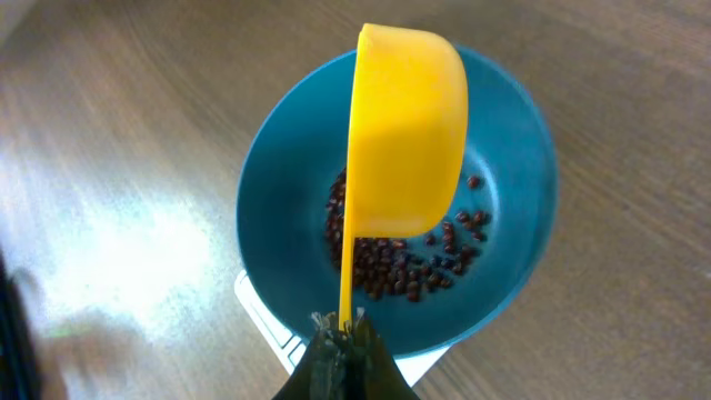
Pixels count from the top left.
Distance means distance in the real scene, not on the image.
Between the spot at pixel <538, 160> and the spot at pixel <351, 88>, the distance is 118 mm.
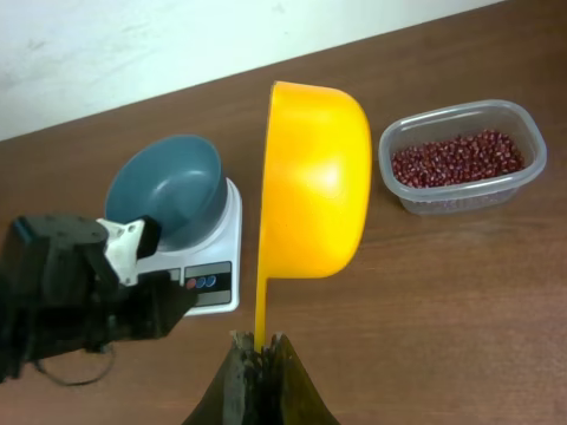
Between the spot at pixel <288, 378> and the spot at pixel <181, 64>, the distance is 763 mm.
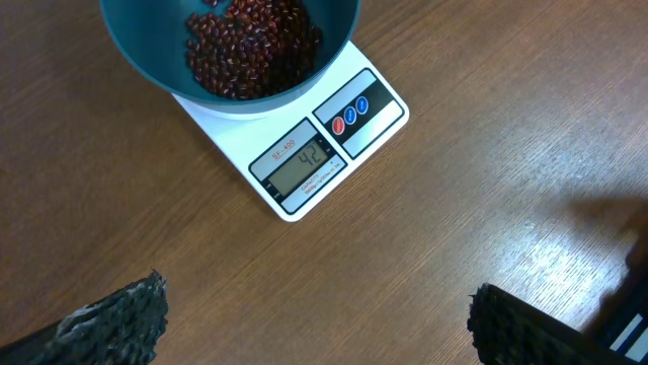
Between the spot at pixel <481, 283> and the spot at pixel <294, 287>, the distance is 171 mm.
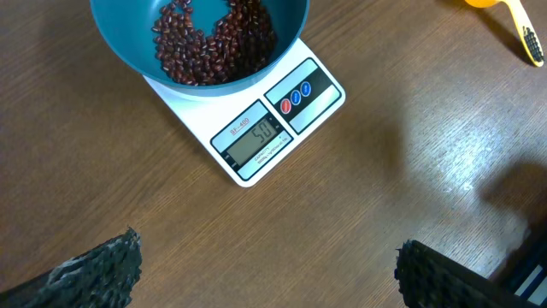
Between the spot at pixel <36, 204> and the spot at pixel <349, 243>, the distance is 325 mm.
